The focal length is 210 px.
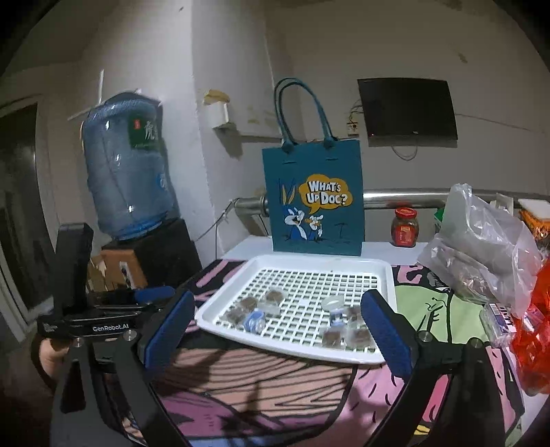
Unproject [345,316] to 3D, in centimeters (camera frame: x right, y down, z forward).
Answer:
(10.5, 13.1, 29.3)

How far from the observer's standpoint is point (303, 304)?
0.362 m

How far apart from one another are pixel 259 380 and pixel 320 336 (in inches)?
4.37

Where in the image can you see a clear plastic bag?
(481, 244)

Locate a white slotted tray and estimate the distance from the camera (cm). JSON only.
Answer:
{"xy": [385, 272], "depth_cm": 37.1}

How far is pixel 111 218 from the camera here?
1.457 feet

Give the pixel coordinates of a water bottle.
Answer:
(127,169)

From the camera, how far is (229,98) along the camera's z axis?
0.674 m

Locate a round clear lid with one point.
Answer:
[332,303]

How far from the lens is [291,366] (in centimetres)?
25.1

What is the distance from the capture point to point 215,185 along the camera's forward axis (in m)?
0.642

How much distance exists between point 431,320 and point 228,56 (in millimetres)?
1045

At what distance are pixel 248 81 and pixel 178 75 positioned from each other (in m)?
0.381

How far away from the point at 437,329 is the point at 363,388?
0.158m

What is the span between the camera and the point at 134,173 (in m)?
0.447

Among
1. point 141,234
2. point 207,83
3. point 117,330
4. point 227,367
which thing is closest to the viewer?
point 117,330

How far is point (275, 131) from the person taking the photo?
3.473 feet

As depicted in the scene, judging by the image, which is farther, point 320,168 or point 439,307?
point 320,168

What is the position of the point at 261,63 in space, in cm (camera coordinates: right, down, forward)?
(-8.4, -90.8, 88.5)

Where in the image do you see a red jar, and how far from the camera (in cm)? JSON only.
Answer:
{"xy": [405, 227], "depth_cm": 49.5}

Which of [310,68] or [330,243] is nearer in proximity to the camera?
[330,243]

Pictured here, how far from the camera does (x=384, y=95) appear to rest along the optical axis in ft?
3.836
